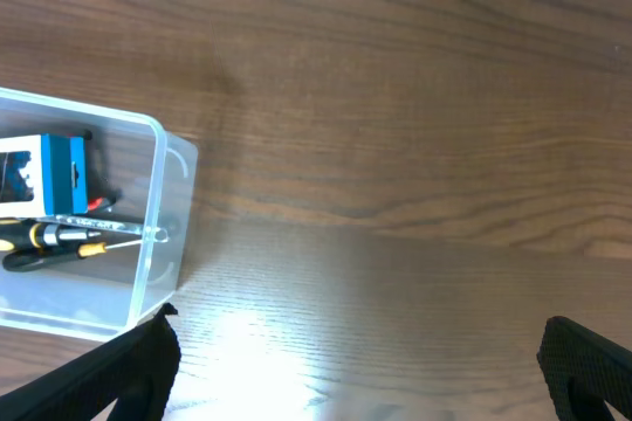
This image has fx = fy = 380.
fingertips to the container located at (84, 298) under 34 centimetres?
a) Yes
b) No
b
fingertips to the yellow-and-black screwdriver handle located at (12, 234) under 79 centimetres?
a) No
b) Yes
b
